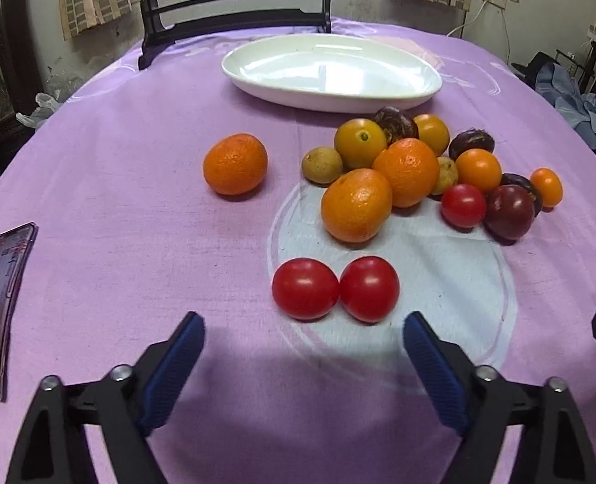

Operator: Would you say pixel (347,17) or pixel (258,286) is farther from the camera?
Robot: Pixel (347,17).
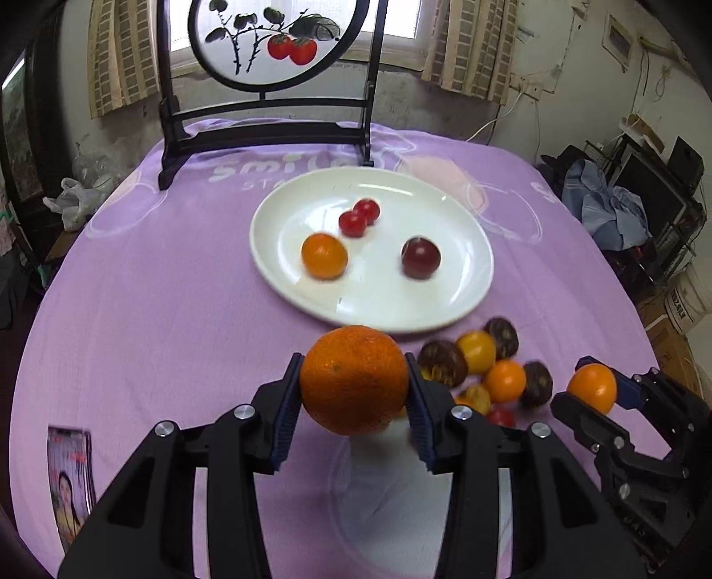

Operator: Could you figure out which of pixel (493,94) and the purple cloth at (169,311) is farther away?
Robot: Pixel (493,94).
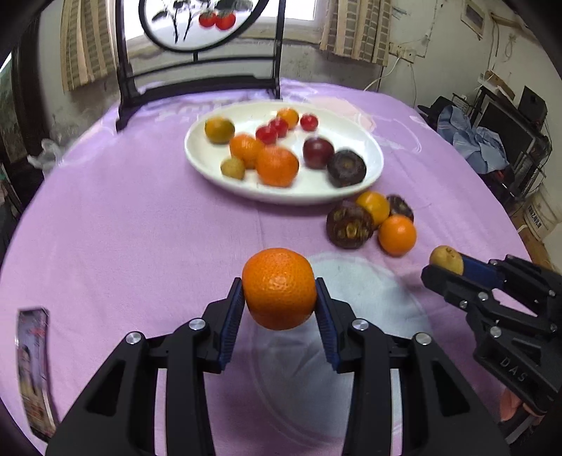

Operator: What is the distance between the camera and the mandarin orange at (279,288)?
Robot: About 98 mm.
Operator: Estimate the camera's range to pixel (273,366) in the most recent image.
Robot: About 128 mm.
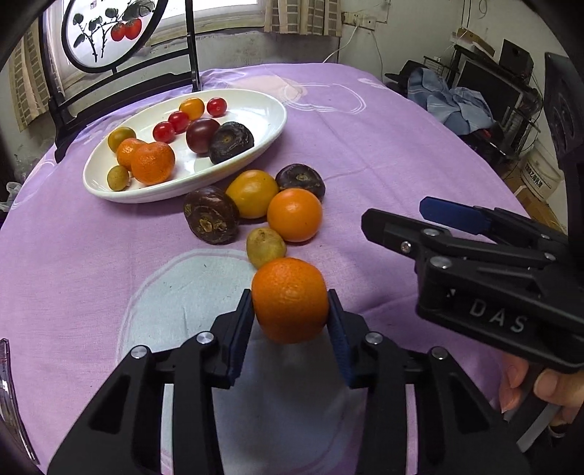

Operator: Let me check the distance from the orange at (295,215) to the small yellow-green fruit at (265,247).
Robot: About 29 mm.
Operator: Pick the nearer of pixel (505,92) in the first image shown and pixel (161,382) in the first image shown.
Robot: Pixel (161,382) in the first image shown.
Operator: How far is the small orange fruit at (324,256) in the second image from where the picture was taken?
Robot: About 234 mm.
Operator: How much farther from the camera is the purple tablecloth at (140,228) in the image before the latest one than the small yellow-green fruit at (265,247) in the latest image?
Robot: 52 mm.
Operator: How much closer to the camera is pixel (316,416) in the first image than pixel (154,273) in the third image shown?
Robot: 54 mm.
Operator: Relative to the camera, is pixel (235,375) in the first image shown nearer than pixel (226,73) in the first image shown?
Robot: Yes.
